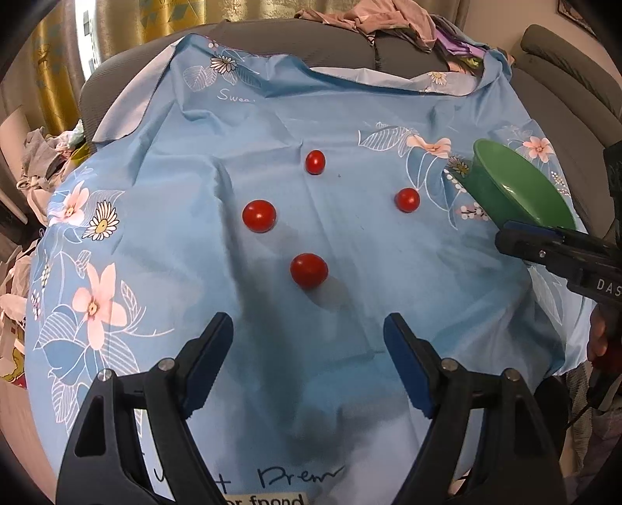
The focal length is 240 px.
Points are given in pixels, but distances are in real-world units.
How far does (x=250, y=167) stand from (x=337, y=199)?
110 mm

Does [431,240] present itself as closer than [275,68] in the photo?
Yes

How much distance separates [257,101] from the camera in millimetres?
416

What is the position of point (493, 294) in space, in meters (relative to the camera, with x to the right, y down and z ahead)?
(0.174, 0.039, 0.178)

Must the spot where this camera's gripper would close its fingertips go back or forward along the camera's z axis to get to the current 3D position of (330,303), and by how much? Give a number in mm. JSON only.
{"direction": "forward", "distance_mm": 62}

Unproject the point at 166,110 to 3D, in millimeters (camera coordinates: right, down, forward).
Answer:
(-290, -286, 345)

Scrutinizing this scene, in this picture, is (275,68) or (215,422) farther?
(275,68)

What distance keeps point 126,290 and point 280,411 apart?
6.75 inches

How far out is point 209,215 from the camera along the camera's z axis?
201mm

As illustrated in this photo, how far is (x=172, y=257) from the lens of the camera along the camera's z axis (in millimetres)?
195

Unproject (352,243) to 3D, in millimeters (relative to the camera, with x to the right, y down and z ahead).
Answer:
(39, -10, 229)

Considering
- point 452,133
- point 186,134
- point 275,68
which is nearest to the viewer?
point 186,134

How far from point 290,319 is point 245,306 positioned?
42mm

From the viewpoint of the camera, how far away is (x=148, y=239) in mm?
205

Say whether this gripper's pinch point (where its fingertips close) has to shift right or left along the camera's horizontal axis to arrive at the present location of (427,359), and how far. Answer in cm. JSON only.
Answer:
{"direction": "right", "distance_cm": 4.3}

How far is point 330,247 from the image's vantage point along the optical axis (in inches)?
8.85

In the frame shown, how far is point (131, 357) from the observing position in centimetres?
14.2

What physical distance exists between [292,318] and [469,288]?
0.172 meters

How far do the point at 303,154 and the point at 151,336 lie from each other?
0.854ft

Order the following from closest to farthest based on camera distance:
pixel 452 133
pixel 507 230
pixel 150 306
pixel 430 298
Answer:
pixel 507 230 < pixel 150 306 < pixel 430 298 < pixel 452 133

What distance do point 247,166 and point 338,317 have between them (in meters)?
0.198

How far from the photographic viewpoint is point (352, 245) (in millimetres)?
228

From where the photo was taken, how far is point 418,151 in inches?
11.45

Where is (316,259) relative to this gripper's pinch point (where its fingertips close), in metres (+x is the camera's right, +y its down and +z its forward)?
(0.004, -0.030, 0.060)

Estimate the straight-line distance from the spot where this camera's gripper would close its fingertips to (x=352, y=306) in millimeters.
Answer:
71

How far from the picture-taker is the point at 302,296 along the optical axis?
0.637 feet

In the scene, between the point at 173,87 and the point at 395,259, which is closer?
the point at 395,259
